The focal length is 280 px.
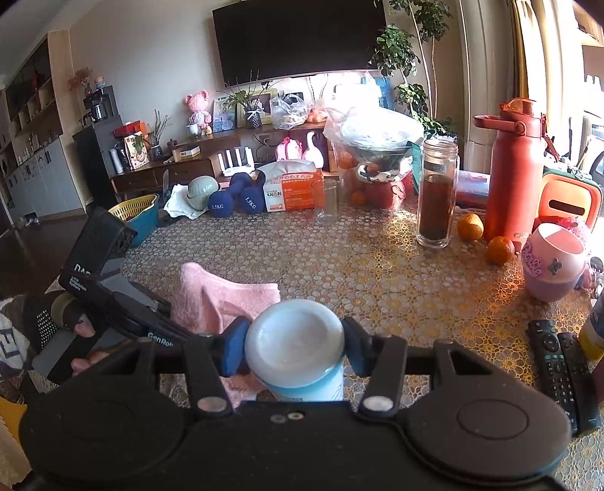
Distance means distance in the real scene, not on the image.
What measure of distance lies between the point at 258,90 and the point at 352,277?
190.6 centimetres

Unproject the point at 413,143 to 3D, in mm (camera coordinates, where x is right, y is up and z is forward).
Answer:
(219, 216, 466)

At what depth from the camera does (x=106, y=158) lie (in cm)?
209.4

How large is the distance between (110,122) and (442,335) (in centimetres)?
300.6

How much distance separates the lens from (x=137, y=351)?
0.077 m

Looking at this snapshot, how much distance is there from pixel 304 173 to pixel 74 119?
125.89 inches

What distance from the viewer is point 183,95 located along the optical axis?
192.6 cm

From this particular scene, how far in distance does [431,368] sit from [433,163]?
36.9cm

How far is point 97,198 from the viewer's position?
7.944 feet

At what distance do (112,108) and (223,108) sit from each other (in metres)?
1.292

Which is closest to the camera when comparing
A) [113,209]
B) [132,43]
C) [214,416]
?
[214,416]

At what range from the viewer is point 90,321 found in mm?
191

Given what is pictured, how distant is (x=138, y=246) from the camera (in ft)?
1.936

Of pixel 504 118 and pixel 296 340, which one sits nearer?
pixel 296 340

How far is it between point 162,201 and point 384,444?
0.730 metres

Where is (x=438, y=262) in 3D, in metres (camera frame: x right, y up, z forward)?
(0.227, -0.007, 0.413)

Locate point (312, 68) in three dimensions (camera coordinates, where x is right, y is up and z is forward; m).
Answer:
(0.102, 1.260, 1.564)

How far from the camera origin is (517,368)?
232 millimetres

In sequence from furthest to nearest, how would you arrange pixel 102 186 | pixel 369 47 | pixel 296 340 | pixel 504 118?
pixel 102 186 > pixel 369 47 > pixel 504 118 > pixel 296 340

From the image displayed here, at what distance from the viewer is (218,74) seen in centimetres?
177.0

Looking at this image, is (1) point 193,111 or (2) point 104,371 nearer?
(2) point 104,371

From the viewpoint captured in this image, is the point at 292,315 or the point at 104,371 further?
the point at 292,315

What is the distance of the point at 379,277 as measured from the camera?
1.320 ft
